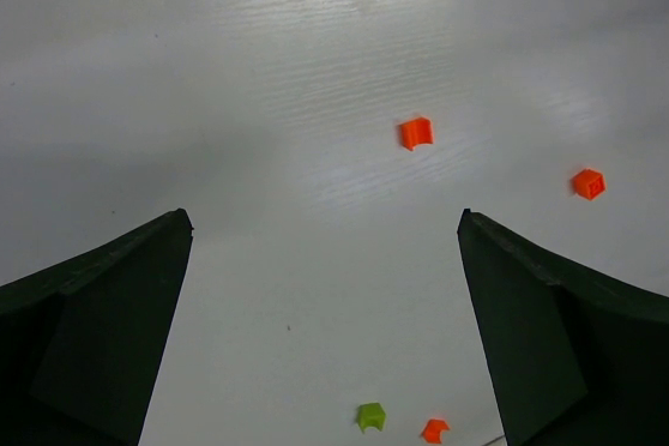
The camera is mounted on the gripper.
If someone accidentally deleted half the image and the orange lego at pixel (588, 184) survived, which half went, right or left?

Left.

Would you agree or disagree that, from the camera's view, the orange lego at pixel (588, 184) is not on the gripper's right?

Disagree.

